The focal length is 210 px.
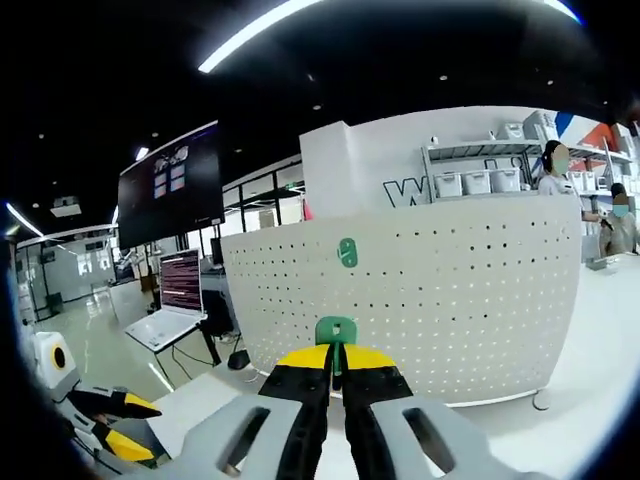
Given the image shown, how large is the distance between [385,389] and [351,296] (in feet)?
0.867

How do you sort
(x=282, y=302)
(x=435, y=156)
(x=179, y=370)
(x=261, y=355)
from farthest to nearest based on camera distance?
1. (x=435, y=156)
2. (x=179, y=370)
3. (x=261, y=355)
4. (x=282, y=302)

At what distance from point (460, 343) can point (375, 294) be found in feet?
0.531

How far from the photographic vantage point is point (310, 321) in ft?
1.209

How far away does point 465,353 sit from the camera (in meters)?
0.255

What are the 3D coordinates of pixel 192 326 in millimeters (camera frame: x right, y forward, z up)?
(-457, 550, -265)

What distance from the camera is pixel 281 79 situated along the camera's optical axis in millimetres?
1769

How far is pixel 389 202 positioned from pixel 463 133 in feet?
4.704

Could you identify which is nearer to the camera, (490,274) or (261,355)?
(490,274)

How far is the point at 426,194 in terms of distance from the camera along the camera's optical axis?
2.443 metres

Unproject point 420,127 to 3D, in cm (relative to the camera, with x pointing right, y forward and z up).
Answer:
(117.7, 231.7, 157.3)

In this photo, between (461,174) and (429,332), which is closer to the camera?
(429,332)

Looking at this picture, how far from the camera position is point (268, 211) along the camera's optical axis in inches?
164.82

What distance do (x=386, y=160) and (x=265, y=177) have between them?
2649 millimetres

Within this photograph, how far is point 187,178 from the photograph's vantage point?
54.3 centimetres

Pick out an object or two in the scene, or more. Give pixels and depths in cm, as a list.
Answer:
- green hook (334, 330): 12.1 cm
- plate (450, 290): 25.9 cm
- laptop (165, 325): 53.9 cm
- dark screen (170, 185): 54.5 cm
- mounted hook (347, 252): 31.8 cm

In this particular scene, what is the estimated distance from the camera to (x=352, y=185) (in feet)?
8.654

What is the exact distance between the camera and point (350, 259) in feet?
1.043
